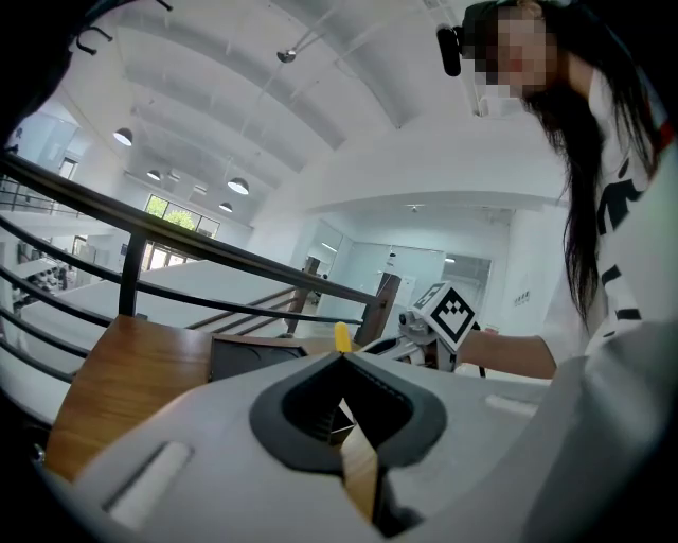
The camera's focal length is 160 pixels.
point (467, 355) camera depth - 7.3 inches
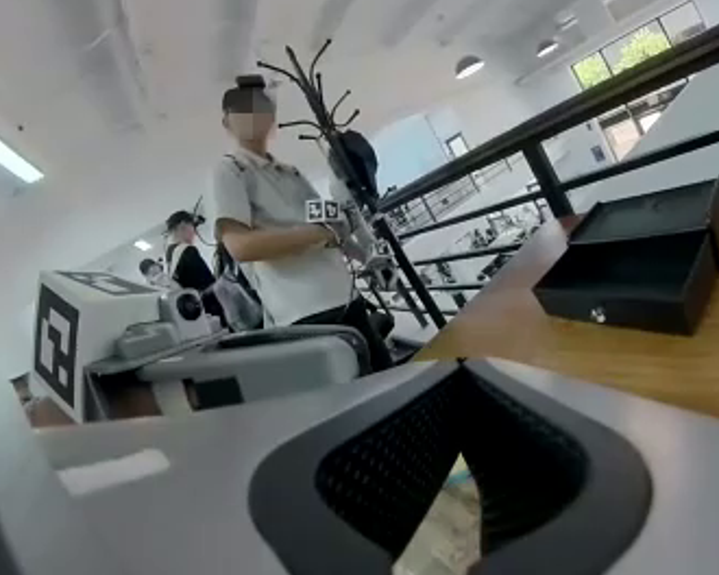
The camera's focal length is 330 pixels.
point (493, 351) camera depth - 19.6 inches
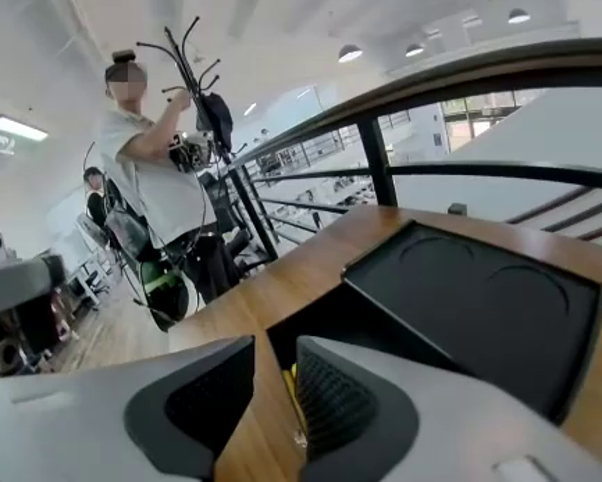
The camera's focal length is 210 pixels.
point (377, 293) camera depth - 8.6 inches
